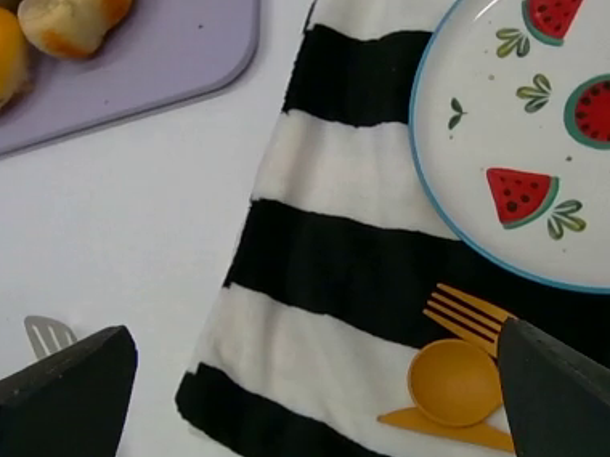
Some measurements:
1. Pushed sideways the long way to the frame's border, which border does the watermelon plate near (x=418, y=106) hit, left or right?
Left.
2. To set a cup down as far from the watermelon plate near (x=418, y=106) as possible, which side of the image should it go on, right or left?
Left.
